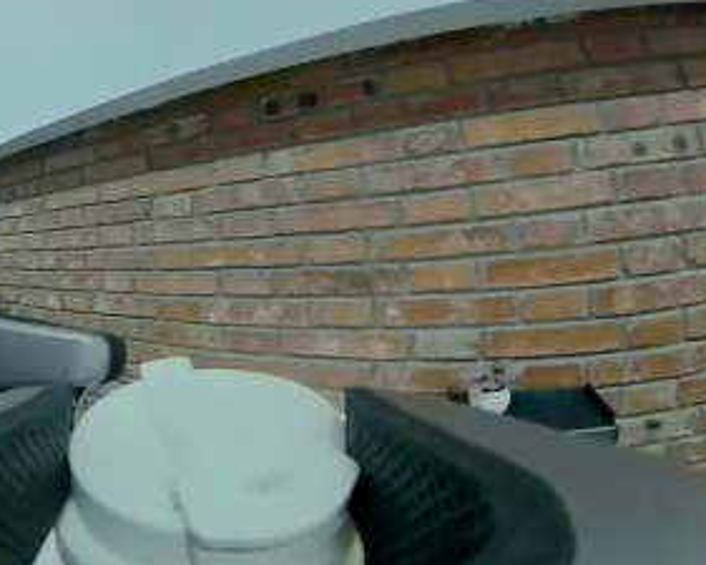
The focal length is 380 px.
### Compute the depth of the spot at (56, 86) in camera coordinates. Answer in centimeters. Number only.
60.7

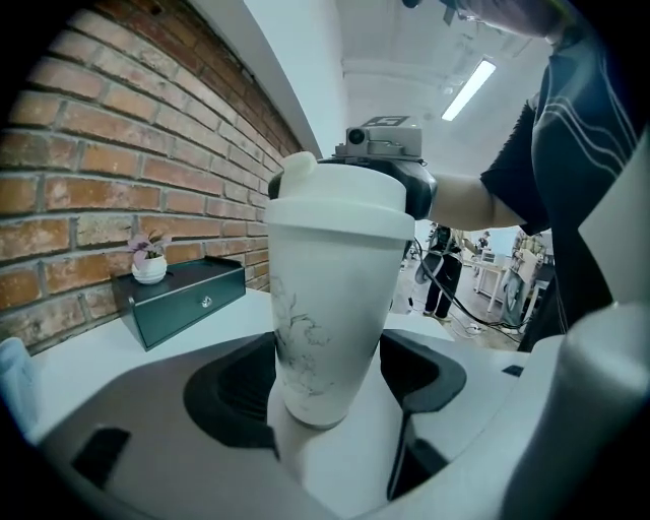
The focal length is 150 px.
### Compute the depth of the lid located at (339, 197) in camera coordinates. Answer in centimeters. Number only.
5.3

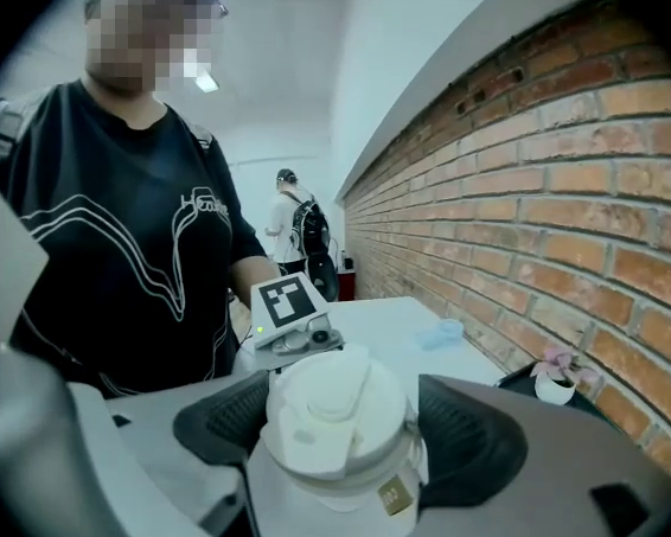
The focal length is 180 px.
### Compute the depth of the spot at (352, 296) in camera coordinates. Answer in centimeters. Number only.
197.3

